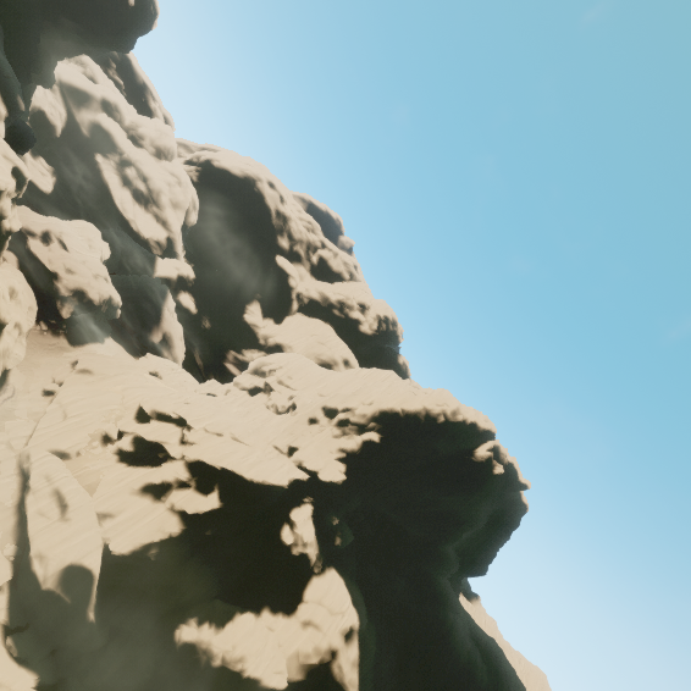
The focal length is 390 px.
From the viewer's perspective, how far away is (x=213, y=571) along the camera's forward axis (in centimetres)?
3452

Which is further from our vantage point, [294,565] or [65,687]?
[294,565]

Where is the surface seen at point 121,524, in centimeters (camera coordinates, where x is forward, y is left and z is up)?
(3354, 1864, -1486)

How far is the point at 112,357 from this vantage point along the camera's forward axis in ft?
177

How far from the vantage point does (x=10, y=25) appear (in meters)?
42.1

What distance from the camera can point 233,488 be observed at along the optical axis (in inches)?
1451

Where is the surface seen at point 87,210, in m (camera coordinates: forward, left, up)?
(72.65, 47.71, 25.09)

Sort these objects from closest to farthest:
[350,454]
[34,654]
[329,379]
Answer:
[34,654] → [350,454] → [329,379]

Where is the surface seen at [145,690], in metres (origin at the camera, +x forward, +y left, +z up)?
(30.62, 14.98, -25.89)

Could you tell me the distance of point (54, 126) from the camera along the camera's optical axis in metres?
66.4

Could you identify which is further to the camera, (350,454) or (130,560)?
(350,454)

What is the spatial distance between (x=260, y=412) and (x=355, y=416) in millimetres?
15383

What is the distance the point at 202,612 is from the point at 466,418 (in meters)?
32.5

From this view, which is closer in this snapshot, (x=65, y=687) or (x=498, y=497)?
(x=65, y=687)

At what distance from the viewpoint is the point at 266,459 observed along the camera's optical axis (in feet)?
132

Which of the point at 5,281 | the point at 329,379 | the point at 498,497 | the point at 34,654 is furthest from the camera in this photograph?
the point at 329,379

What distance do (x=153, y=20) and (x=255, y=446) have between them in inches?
2466

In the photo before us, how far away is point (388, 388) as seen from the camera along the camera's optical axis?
5191 centimetres

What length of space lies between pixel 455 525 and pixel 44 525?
41.3 m

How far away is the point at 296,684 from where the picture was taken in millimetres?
33187

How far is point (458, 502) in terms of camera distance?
47.1 meters

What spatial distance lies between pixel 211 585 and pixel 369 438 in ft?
66.8

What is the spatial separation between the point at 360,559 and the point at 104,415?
1250 inches
